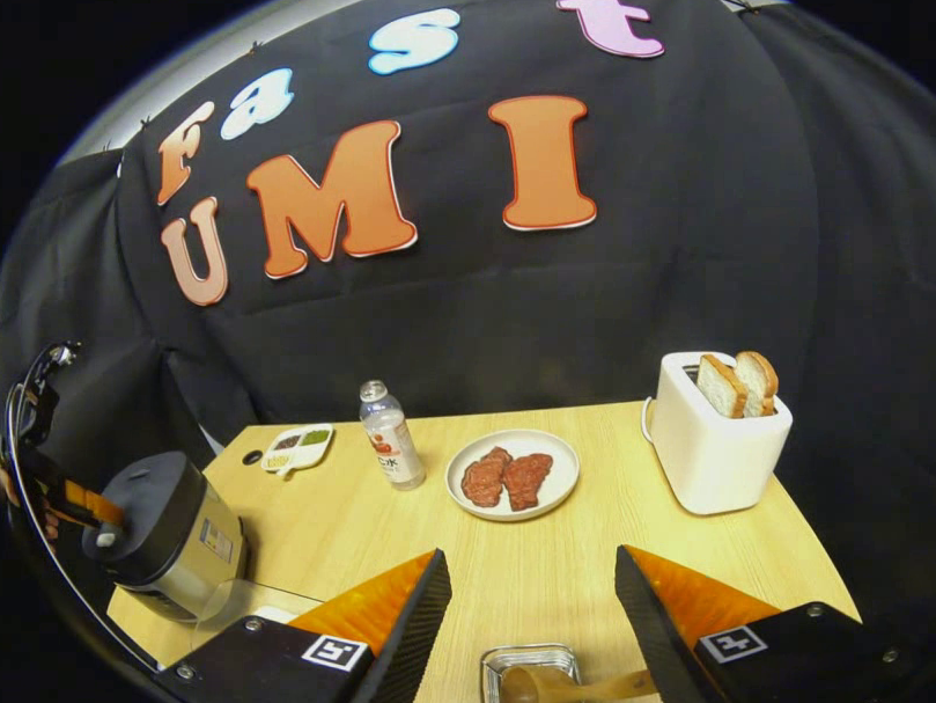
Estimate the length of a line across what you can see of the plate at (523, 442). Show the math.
Actual size ≈ 19.9 cm
Edge pixels: (446, 475), (577, 475)
Size in pixels = 577 - 446 = 131 px
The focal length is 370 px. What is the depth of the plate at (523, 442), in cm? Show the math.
Distance = focal length · actual size / size in pixels = 370 · 19.9 / 131 = 56.2 cm
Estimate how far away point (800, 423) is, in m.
0.671
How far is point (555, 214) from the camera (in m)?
0.579
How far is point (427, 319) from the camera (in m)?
0.692
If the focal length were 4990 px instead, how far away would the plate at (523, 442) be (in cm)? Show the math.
Distance = focal length · actual size / size in pixels = 4990 · 19.9 / 131 = 758.0 cm
